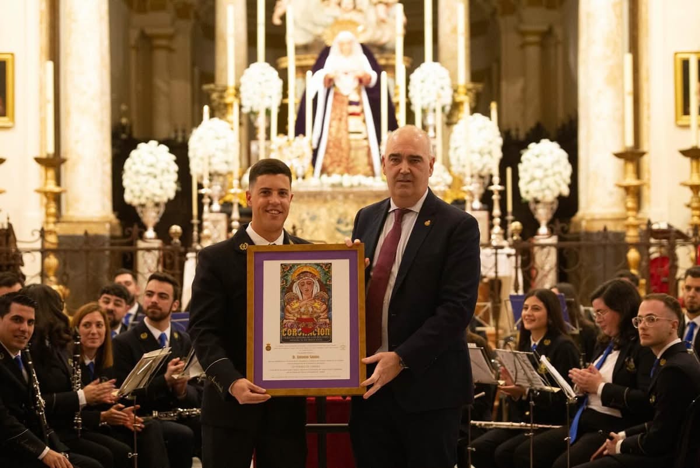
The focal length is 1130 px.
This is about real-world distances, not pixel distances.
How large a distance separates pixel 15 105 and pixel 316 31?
4875mm

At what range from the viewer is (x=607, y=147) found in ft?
44.6

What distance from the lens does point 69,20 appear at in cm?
1370

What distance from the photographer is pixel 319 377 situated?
3.92m

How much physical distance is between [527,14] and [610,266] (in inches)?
269

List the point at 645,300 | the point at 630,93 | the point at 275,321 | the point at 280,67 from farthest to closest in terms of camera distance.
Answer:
the point at 280,67 > the point at 630,93 > the point at 645,300 > the point at 275,321

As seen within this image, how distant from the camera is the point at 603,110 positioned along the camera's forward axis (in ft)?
44.7

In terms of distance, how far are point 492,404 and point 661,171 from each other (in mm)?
7009

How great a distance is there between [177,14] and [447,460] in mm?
15748

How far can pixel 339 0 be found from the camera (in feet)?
52.2

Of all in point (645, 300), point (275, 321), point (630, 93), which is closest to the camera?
point (275, 321)

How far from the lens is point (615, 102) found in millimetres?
13586

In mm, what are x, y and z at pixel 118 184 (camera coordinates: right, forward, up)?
(-3485, 17047, 741)

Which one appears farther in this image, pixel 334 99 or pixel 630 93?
pixel 334 99

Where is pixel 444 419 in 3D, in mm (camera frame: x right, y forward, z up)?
(335, 4039, -662)

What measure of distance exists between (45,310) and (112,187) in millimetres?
11377

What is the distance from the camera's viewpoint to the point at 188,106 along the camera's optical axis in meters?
19.0

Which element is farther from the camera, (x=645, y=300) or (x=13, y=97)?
(x=13, y=97)

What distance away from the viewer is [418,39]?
65.7 feet

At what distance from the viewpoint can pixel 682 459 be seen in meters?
5.05

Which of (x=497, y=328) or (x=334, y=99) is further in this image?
(x=334, y=99)

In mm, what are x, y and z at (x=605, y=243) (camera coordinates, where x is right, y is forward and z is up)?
(2185, 9688, -82)

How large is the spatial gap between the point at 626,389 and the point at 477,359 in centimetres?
74
